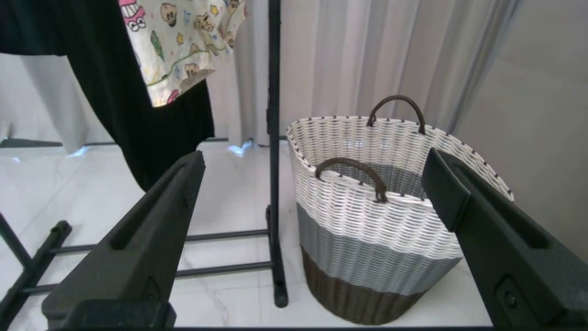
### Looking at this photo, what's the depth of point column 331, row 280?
29.2 inches

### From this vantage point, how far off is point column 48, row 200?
45.0 inches

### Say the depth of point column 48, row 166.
51.6 inches

